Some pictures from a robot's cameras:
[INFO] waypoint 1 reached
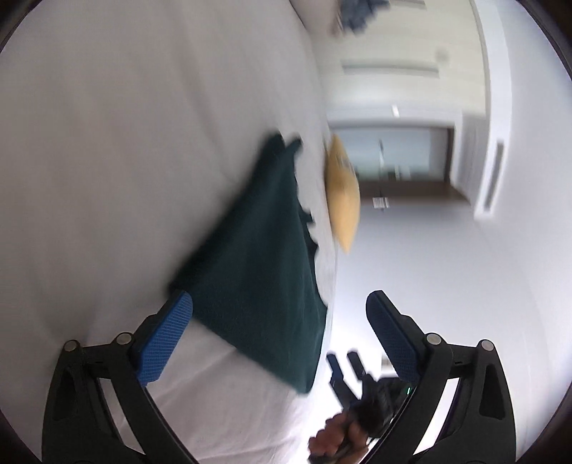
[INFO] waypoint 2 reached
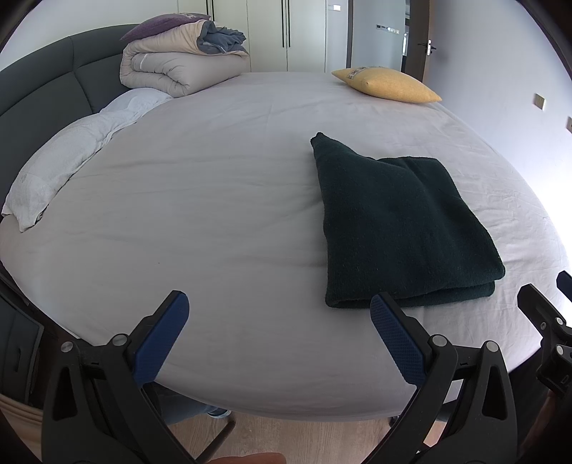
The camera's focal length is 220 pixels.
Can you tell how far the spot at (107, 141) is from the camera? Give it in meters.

approx. 0.32m

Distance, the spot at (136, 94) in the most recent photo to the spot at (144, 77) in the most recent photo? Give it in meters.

approx. 0.08m

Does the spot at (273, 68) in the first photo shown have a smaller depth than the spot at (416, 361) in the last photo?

no

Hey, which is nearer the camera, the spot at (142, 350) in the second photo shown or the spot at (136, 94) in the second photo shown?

the spot at (142, 350) in the second photo shown

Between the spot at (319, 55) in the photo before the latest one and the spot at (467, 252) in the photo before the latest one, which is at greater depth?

the spot at (467, 252) in the photo before the latest one

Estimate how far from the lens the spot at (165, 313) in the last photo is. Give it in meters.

approx. 0.09m

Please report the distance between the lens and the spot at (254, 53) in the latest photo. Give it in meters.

approx. 1.58m

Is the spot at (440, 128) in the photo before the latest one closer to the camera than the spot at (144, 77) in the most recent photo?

no

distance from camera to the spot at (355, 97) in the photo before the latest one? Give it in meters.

approx. 1.87m

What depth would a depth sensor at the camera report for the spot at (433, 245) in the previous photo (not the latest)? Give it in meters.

approx. 2.20m

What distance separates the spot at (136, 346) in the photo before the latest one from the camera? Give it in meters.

approx. 0.06m

